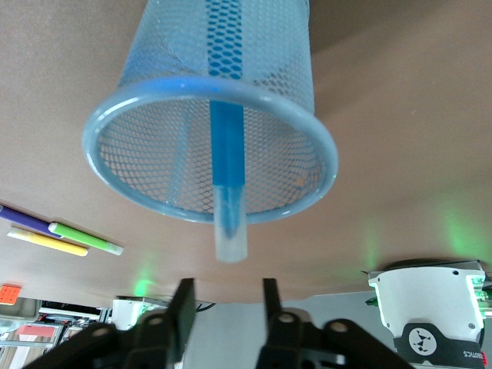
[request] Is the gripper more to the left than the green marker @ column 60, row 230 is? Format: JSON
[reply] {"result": false}
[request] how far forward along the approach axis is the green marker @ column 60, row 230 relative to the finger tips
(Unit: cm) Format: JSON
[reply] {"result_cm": 28.9}
